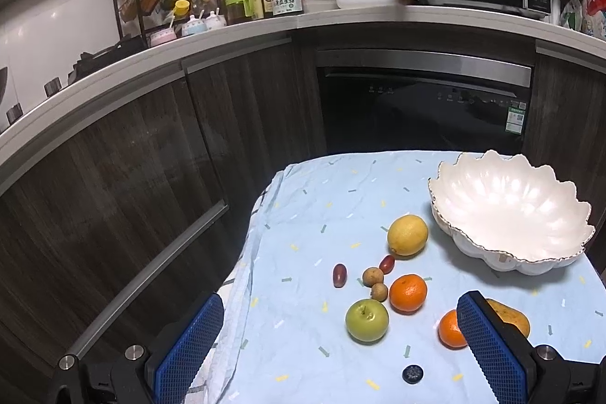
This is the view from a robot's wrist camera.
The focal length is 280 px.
Express, in the camera's frame, the shift needed to bring the green apple at x=367, y=317 to the location of the built-in black appliance at x=380, y=99: left/right, up/down, forward/back. Use cm. No need to be exact.

8 cm to the right, 42 cm up, 44 cm forward

Using the wrist camera's axes, express the position of the lemon at x=408, y=232 relative to the green apple at x=367, y=317 as left/right, up/down and forward/back distances. Use cm. No need to be exact.

6 cm to the right, 8 cm up, 9 cm forward

Is the 11 cm finger gap too small to fit the lemon?

no

